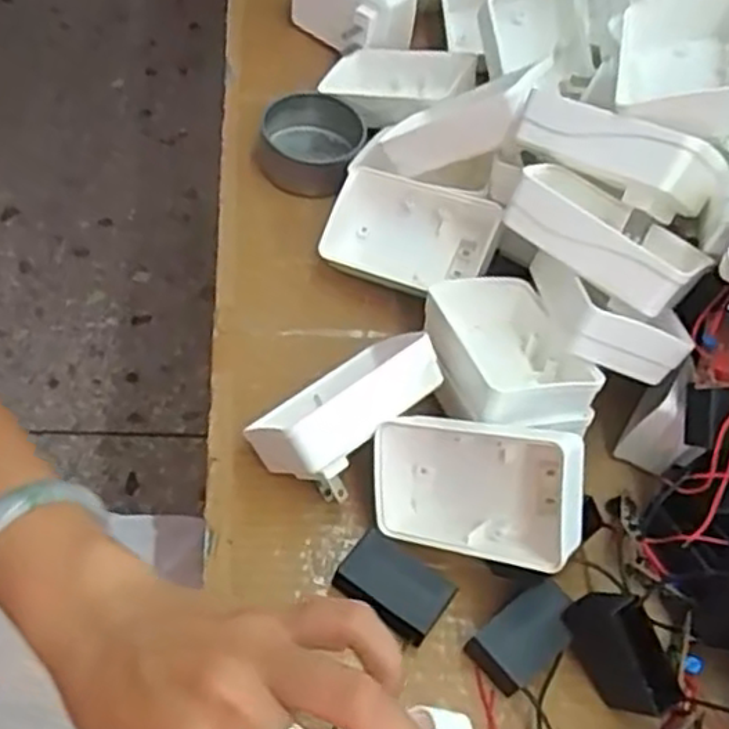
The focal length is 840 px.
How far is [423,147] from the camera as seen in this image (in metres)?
0.474

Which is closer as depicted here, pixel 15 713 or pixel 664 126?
pixel 664 126

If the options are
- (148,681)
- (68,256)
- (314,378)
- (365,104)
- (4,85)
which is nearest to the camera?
(148,681)

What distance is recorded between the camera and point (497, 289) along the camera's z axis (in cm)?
44.1

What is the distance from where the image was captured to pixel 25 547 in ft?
0.996

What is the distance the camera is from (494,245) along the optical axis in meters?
0.483

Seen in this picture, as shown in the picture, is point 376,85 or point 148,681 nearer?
point 148,681

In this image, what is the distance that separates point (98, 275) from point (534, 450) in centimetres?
121.9

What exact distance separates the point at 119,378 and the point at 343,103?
0.894 m

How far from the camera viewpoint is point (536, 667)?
1.169 feet

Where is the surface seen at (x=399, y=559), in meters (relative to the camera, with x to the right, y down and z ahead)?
(0.015, 0.088, 0.375)

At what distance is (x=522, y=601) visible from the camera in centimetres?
37.0

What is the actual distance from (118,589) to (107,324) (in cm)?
117.4

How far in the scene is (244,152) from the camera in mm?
539

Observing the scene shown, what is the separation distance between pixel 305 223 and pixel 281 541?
0.695ft

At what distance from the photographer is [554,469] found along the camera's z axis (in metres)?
0.364

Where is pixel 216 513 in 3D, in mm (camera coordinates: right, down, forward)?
(-71, 71, 390)

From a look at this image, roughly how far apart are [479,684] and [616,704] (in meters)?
0.057

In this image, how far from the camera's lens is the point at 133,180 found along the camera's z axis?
165.5cm

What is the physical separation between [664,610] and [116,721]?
0.843 ft

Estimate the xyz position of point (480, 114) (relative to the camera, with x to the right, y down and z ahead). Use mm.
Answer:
(57, -126, 447)

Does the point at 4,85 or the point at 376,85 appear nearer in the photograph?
the point at 376,85

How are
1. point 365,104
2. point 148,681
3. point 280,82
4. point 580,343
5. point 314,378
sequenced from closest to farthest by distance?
point 148,681, point 580,343, point 314,378, point 365,104, point 280,82
